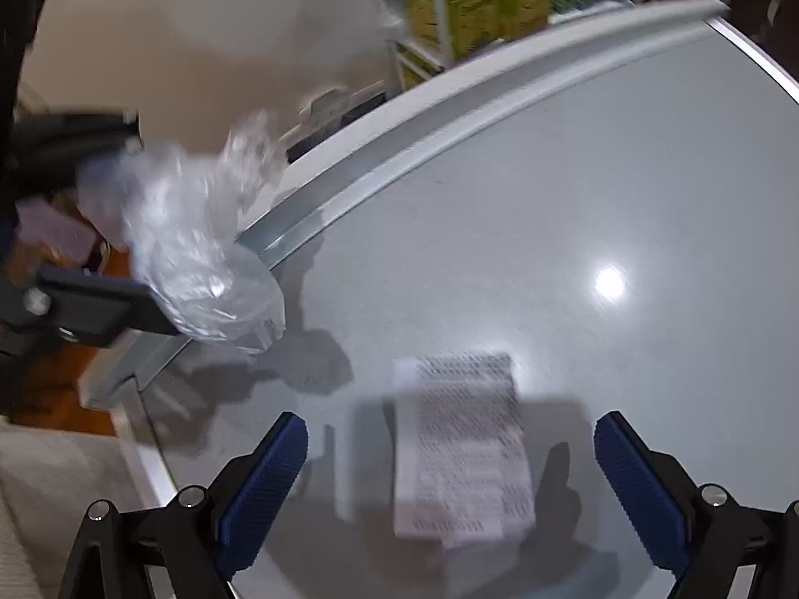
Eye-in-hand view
1. Quick check: width of the white printed paper slip seen at [462, 445]? No need to be exact. Tell me briefly.
Around 5 centimetres across.
